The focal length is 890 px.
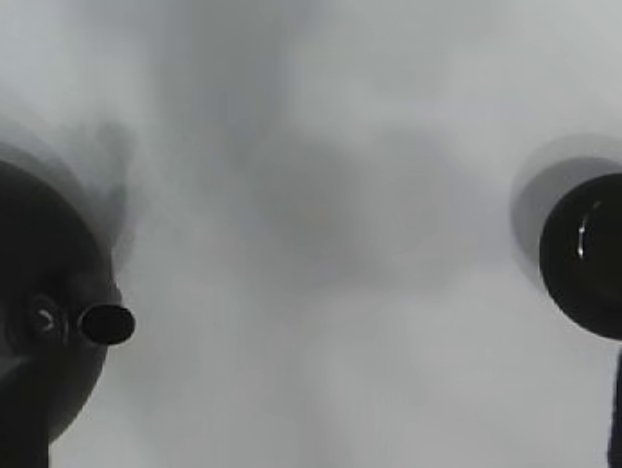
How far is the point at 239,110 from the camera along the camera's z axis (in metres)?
0.344

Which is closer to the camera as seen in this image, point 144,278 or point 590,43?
point 590,43

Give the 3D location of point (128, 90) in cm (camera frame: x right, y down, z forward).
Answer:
(-7.5, -5.9, 36.4)

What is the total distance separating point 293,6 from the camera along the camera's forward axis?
0.330 meters

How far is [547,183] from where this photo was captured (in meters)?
0.299

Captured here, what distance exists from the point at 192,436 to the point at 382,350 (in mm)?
92

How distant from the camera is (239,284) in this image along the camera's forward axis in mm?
352

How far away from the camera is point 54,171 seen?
38.3cm

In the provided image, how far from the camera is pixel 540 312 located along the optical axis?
0.304 meters

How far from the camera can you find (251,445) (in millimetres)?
357

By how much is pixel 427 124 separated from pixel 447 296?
61mm

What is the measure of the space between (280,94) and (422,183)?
0.213ft

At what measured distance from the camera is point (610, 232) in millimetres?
281

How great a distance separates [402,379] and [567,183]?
91mm

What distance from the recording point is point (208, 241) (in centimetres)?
35.6

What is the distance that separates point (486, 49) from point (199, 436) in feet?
0.620

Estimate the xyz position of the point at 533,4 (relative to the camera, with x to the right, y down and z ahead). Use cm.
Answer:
(7.4, -7.6, 29.4)

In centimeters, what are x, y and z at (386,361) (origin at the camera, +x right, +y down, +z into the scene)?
(2.7, 4.6, 32.9)

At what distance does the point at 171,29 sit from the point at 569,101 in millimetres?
157
